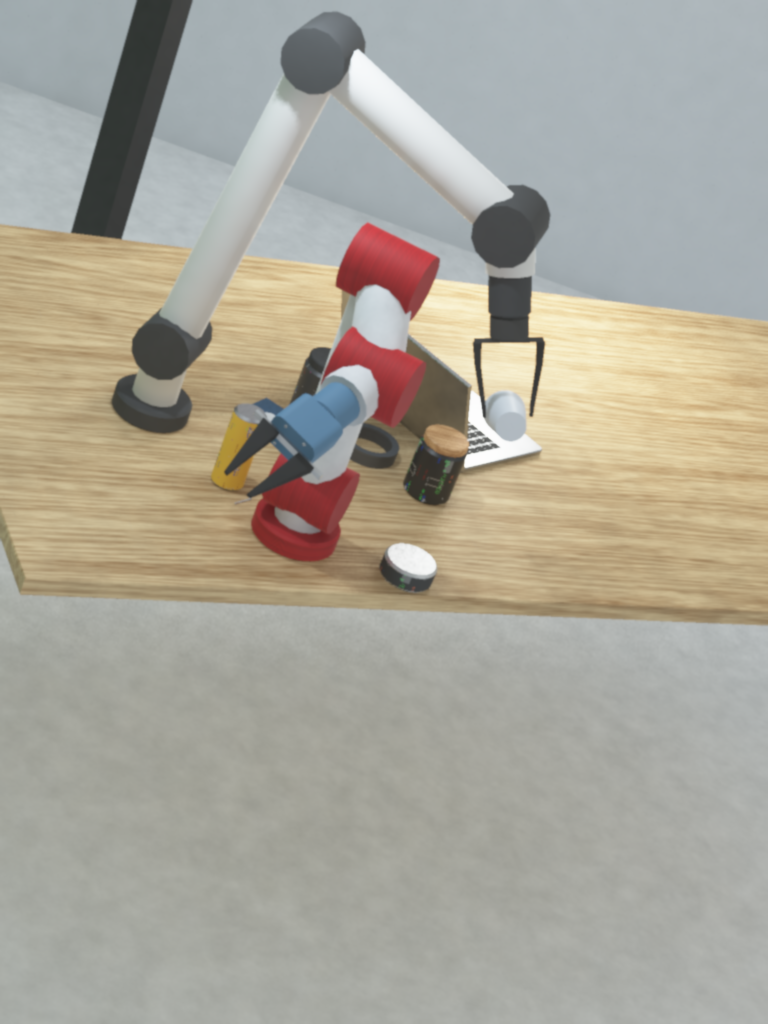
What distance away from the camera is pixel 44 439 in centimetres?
318.7

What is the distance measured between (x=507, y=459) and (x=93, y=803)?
1.00m

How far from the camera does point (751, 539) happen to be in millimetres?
3675

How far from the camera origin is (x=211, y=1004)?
351.8cm

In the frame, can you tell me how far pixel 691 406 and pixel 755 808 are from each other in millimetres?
987

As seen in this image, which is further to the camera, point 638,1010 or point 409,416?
point 638,1010

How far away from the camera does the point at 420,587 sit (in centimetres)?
316.9

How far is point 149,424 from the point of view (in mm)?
3294

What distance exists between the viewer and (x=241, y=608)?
449.0 cm

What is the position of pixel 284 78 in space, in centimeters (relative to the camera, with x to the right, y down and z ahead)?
(-14.4, -62.6, 301.9)

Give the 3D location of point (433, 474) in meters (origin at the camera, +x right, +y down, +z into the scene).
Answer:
(0.080, -0.060, 3.368)

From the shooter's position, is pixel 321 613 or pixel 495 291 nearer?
pixel 495 291

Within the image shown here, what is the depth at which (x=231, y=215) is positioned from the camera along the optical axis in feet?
10.24

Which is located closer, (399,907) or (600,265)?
(399,907)

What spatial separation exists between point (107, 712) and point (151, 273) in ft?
2.89

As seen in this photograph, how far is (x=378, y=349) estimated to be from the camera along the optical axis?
286.4 cm

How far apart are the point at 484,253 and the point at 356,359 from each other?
32.5cm

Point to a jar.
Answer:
[436, 465]
